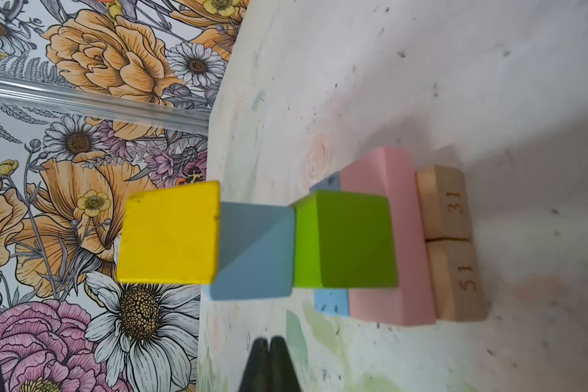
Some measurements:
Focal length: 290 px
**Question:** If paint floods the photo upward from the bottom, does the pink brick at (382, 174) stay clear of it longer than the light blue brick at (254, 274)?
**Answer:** yes

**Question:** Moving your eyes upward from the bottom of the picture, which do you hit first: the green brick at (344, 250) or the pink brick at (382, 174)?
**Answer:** the green brick

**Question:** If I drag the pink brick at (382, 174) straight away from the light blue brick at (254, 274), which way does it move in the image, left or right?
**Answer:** right

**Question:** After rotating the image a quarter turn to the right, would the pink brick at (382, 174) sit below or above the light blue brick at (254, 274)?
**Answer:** below

